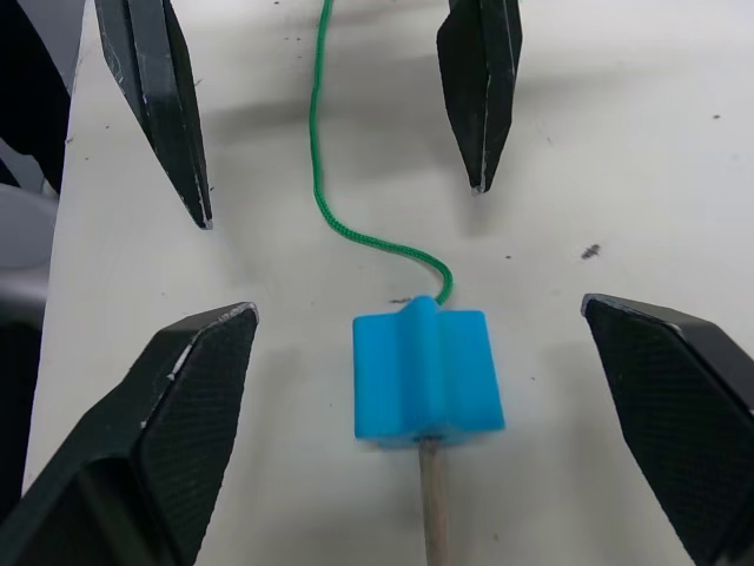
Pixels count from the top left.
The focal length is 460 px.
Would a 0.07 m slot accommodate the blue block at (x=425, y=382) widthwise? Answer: yes
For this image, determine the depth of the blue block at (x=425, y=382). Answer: ~0.098 m
